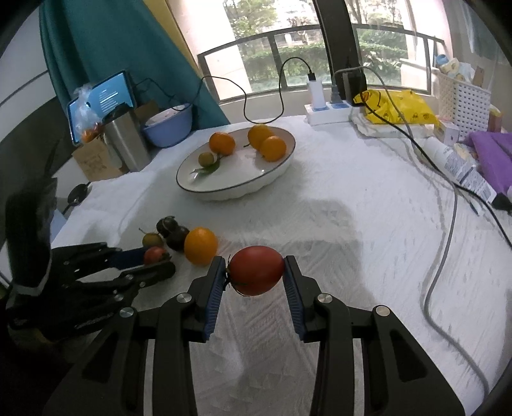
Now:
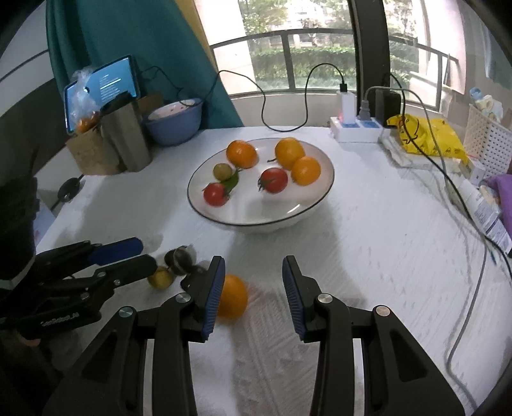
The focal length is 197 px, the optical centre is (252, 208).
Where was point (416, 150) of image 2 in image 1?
[380, 120]
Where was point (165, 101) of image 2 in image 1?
[159, 109]
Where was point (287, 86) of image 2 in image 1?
[279, 86]
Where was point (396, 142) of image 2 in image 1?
[363, 117]
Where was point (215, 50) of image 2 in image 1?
[206, 57]
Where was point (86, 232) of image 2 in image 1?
[95, 224]
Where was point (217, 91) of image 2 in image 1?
[202, 95]
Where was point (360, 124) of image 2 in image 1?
[330, 107]
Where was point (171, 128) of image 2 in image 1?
[165, 131]
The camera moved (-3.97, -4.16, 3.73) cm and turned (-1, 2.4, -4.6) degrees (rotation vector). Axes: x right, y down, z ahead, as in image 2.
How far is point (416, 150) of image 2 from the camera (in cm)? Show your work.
Same point in image 1: (380, 120)
Lens distortion: too large to triangulate
Depth by eye ≈ 20.5 cm
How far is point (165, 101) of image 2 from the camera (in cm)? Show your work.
Same point in image 1: (159, 109)
Lens distortion: too large to triangulate
Depth by eye ≈ 48.8 cm
